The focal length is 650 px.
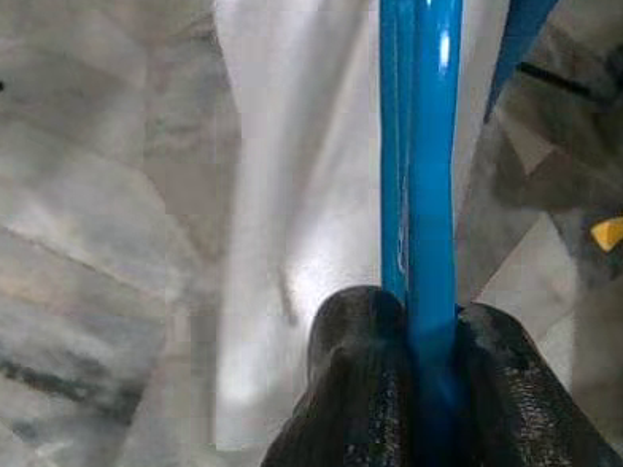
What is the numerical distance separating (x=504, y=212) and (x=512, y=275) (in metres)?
0.119

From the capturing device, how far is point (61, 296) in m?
0.814

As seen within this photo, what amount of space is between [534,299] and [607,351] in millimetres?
151

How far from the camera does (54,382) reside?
0.766 m

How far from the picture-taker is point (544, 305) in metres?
0.998

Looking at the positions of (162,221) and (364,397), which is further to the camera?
(162,221)

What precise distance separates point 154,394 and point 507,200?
0.649 meters

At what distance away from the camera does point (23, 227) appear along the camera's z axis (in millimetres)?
842

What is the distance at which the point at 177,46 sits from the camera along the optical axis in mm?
1023

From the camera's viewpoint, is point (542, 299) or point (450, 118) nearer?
point (450, 118)

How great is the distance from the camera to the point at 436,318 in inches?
3.14

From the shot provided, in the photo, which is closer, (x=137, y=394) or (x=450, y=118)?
(x=450, y=118)

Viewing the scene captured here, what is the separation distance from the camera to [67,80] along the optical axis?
0.944 m

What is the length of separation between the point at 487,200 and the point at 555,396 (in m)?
1.038

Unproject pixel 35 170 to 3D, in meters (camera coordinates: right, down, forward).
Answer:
(-0.352, -0.079, 0.878)

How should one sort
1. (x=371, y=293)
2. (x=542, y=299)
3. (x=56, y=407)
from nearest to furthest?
(x=371, y=293), (x=56, y=407), (x=542, y=299)

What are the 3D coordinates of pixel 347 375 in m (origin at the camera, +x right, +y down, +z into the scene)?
(0.004, 0.015, 0.069)

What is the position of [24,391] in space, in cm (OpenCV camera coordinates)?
(-32.4, 18.1, 75.3)

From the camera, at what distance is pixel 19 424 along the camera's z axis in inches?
28.95

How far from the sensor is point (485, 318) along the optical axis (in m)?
0.080

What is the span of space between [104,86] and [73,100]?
47mm

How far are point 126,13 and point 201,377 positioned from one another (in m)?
0.565

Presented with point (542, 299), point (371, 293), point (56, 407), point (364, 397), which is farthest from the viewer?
point (542, 299)
